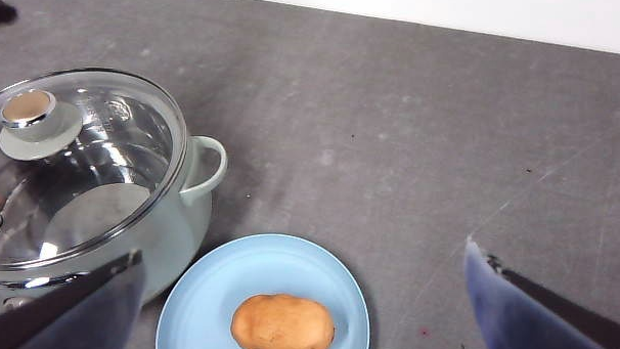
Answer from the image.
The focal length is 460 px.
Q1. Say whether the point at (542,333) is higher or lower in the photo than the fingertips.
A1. In the photo, the point at (542,333) appears lower than the fingertips.

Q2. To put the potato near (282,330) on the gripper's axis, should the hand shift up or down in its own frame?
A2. It's down in the gripper's frame.

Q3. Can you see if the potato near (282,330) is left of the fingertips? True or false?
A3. True

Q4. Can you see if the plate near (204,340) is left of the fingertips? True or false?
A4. True

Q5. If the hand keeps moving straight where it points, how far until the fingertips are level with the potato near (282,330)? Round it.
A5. The potato near (282,330): 21 cm.

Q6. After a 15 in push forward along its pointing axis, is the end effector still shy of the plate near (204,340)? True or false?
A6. False

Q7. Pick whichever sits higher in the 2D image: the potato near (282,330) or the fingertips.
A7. In the 2D image, the fingertips appear higher than the potato near (282,330).

